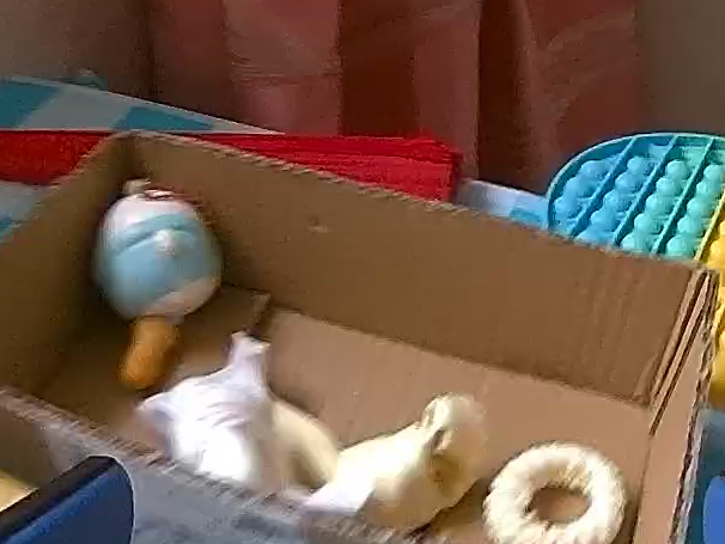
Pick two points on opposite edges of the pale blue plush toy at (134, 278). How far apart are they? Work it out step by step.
Physical size ≈ 4.2 cm
Edge pixels: (94, 253), (188, 313)
Apparent size = √((188 − 94)² + (313 − 253)²) = 112 px
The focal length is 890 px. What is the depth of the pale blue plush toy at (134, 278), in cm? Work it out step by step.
Depth = focal length × physical size ÷ apparent size = 890 × 4.2 ÷ 112 = 33.4 cm
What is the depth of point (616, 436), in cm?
31.6
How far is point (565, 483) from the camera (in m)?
0.286
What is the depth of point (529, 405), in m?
0.325
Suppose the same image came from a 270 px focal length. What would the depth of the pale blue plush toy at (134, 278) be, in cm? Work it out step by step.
Depth = focal length × physical size ÷ apparent size = 270 × 4.2 ÷ 112 = 10.1 cm
